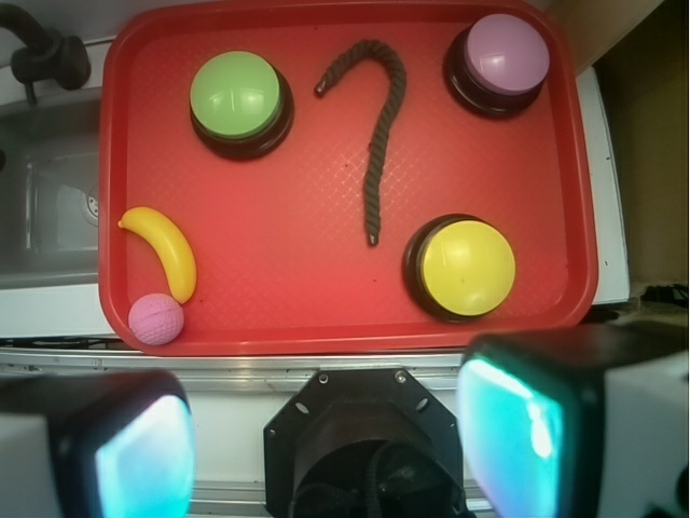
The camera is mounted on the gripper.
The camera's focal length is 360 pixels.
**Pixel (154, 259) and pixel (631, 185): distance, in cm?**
The distance is about 42.3 cm.

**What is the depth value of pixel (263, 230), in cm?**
Close to 29.4 cm.

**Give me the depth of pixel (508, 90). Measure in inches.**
Around 10.8 in.

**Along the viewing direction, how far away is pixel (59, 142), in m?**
Somewhere near 0.298 m.

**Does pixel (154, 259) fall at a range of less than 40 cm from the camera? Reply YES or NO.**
YES

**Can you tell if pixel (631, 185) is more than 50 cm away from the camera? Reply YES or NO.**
NO

